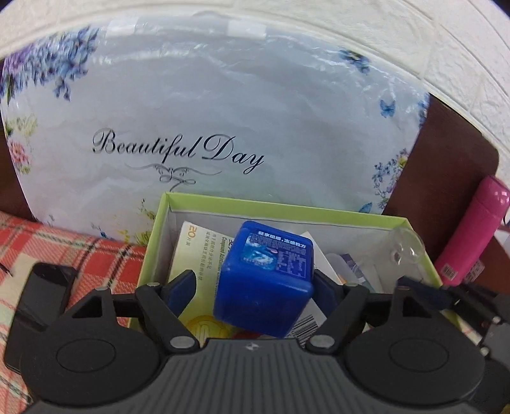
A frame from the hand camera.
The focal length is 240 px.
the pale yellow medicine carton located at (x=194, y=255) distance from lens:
18.2 cm
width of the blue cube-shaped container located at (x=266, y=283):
5.4 cm
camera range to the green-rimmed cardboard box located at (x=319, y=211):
23.1 cm
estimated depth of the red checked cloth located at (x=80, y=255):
23.4 cm
